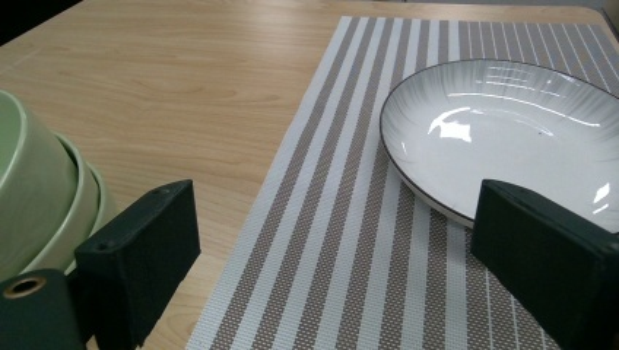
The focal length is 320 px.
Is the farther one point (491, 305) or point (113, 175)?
point (113, 175)

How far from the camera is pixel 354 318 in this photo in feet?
0.600

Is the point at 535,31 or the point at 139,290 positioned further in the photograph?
the point at 535,31

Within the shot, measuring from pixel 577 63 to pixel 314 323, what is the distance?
0.363 metres

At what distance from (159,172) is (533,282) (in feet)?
0.890

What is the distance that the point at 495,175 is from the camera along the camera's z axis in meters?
0.236

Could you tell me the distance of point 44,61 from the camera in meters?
0.430

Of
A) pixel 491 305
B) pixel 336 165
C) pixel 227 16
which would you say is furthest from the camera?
pixel 227 16

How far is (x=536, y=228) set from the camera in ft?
0.234

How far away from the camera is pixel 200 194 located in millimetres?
254

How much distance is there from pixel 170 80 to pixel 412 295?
33.9 cm

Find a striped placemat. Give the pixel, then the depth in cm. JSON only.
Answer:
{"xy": [351, 219], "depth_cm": 22.6}

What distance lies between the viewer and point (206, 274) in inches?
8.24

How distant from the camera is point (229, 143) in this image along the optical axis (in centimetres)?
28.9

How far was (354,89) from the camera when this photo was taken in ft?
1.064

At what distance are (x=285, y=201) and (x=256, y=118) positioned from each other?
10.7cm

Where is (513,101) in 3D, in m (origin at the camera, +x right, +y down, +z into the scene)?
(0.179, -0.064, 0.276)

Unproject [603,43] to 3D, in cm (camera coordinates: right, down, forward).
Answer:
(31.7, -14.2, 34.0)
